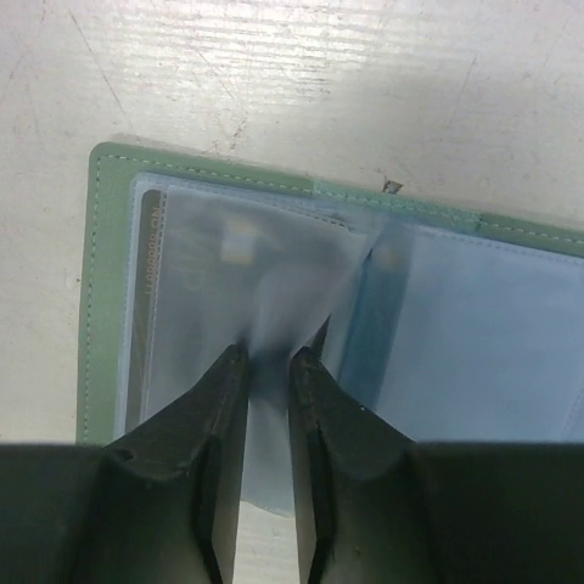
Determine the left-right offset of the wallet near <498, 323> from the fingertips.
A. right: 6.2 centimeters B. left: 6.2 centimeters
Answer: A
